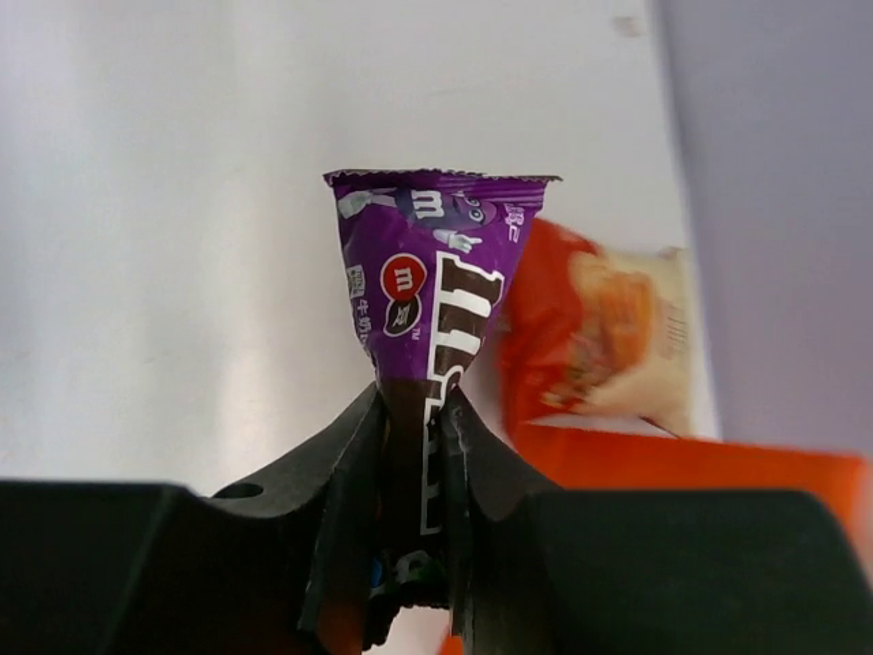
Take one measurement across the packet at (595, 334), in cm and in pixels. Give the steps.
Physical span: about 13.1 cm
Edges: (595, 413), (597, 242)
Apparent span = sqrt((597 - 595)^2 + (413 - 242)^2) = 171 px
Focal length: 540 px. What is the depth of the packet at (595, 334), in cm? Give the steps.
Distance from the camera = focal length * physical span / apparent span = 540 * 13.1 / 171 = 41.4 cm
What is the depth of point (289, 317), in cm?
38.2
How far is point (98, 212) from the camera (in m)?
0.331
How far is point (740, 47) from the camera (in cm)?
56.3
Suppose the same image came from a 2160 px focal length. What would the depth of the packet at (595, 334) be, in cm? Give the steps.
Distance from the camera = focal length * physical span / apparent span = 2160 * 13.1 / 171 = 165.5 cm
